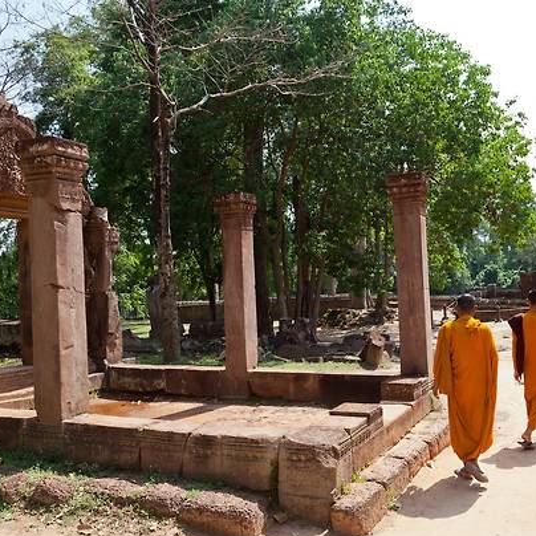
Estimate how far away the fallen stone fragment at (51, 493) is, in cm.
443.0
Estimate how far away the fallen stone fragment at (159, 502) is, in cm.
428.1
